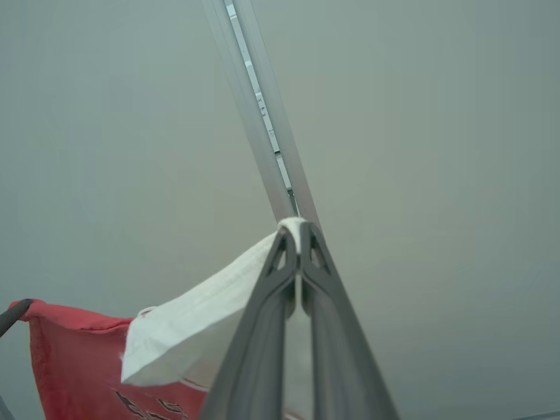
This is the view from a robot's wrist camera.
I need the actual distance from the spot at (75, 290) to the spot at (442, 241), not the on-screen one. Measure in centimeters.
80.2 cm
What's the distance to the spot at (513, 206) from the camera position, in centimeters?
48.2 cm
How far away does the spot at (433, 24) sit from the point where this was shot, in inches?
17.8 in
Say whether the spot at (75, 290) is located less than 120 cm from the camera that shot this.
yes
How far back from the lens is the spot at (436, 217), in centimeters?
51.0 cm
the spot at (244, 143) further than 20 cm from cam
yes
